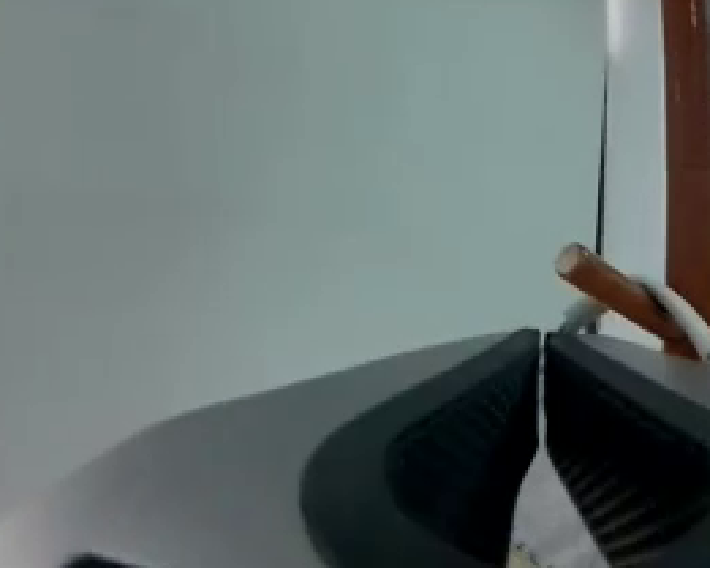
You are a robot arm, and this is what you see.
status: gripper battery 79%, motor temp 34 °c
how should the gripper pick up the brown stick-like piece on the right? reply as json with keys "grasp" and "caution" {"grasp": "open the fingers and close them gently across the free rounded end", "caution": "don't tug hard, there's a white loop around it"}
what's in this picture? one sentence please a close-up from a gripper with dark ridged fingertips in front of a plain pale grey-green surface, with a brown wooden peg-like piece and a white cord or loop off to the right.
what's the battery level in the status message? it's at 79%
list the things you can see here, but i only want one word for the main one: gripper
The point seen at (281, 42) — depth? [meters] 0.492 meters
